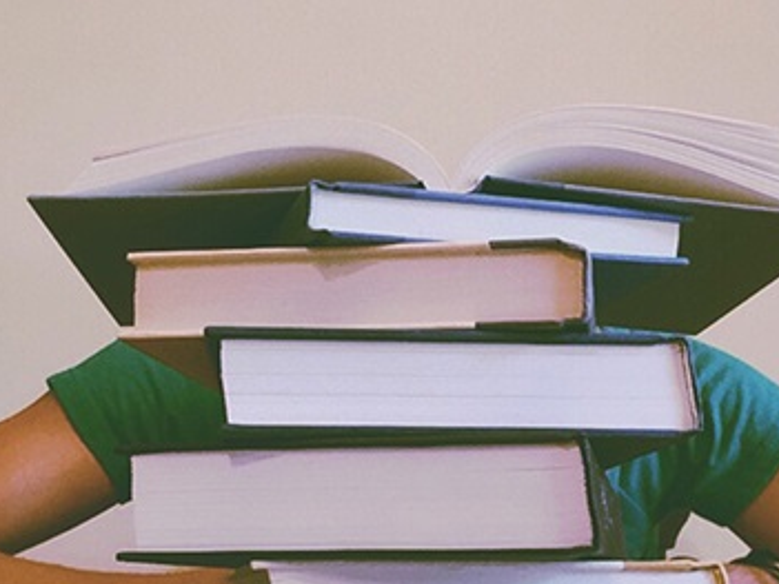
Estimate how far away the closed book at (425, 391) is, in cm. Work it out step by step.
Endpoints: (217, 377), (698, 398)
Actual size ≈ 19.9 cm
Size in pixels = √((698 - 217)² + (398 - 377)²) = 481 px
Focal length ≈ 1290 px
Depth = focal length · actual size / size in pixels = 1290 · 19.9 / 481 = 53.4 cm
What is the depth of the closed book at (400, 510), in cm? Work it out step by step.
Endpoints: (130, 507), (612, 501)
Actual size ≈ 19.7 cm
Size in pixels = √((612 - 130)² + (507 - 501)²) = 482 px
Depth = focal length · actual size / size in pixels = 1290 · 19.7 / 482 = 52.7 cm
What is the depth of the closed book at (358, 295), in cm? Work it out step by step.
Endpoints: (134, 295), (591, 281)
Actual size ≈ 19.4 cm
Size in pixels = √((591 - 134)² + (295 - 281)²) = 457 px
Depth = focal length · actual size / size in pixels = 1290 · 19.4 / 457 = 54.8 cm
